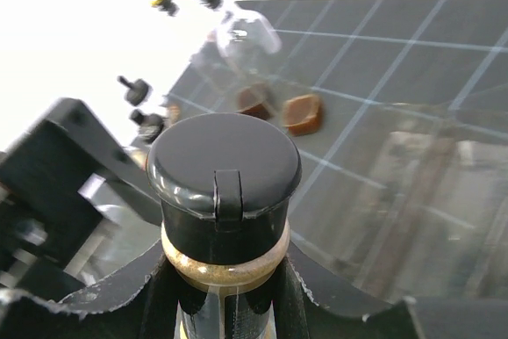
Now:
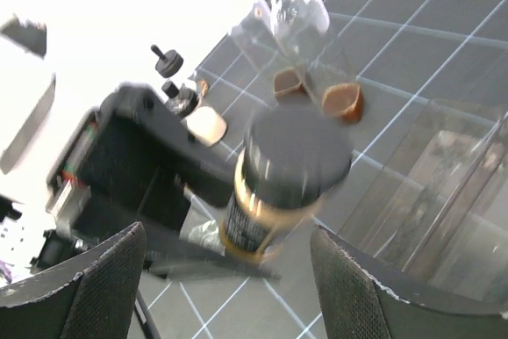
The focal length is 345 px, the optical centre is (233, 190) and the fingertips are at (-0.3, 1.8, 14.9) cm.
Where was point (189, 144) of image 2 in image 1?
[120, 163]
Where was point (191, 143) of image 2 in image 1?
[123, 162]
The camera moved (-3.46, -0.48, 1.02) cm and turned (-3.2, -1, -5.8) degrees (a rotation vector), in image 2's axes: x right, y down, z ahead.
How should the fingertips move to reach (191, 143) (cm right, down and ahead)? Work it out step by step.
Match in image 1: (123, 162)
Lens distortion: small
With the camera's turn undone = (123, 162) rotated by (3.2, 1, 5.8) degrees = (133, 132)
Shift in x = 133 - 191 = -58 px
Pixels from centre = 133 - 233 = -100 px
Depth = (focal length × move right - pixels from centre × move ahead) / shift = (345 × (-3.46) - (-100) × 1.02) / (-58) = (-1193.7 - (-102)) / (-58) = -1091.7 / (-58) = 18.8 cm
Right of the camera = (x - centre x) × depth / focal length = (191 - 233) × 18.8 / 345 = -2.3 cm
Down from the camera = (y - centre y) × depth / focal length = (143 - 190) × 18.8 / 345 = -2.6 cm
From the fingertips = (right, down, depth) - fingertips = (-2.3, -2.6, 18.8) - (-0.3, 1.8, 14.9) = (-2.0, -4.4, 3.9) cm
Between the fingers? no
